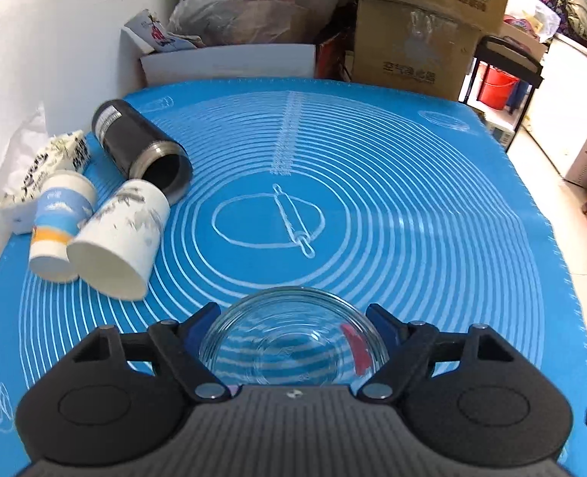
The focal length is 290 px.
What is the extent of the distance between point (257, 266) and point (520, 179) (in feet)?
1.229

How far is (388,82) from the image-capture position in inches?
19.13

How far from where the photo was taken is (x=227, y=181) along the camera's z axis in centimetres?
27.7

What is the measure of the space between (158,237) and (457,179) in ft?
1.034

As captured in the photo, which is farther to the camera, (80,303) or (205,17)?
(205,17)

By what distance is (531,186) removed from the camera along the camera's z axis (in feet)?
3.424

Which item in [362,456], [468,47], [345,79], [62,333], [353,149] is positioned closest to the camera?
[362,456]

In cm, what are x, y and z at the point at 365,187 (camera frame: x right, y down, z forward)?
(7.1, -5.0, 27.3)

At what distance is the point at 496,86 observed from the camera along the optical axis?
4.700 feet

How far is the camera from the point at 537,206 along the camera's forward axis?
269mm

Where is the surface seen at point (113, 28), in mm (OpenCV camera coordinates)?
(-344, -399, 347)

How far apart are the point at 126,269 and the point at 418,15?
1.885 feet

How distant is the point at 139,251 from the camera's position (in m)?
0.173

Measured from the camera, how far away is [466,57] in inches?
15.60

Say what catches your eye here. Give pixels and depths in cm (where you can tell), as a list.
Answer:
- white paper cup (119, 239): 16.0 cm
- black steel tumbler (142, 151): 21.3 cm
- blue mat (409, 205): 25.9 cm
- blue-and-white paper cup (60, 228): 17.8 cm
- clear glass cup (295, 334)

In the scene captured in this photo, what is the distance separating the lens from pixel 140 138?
22.7 cm

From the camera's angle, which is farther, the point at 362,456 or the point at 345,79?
the point at 345,79

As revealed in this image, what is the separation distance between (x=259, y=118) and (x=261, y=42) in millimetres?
204
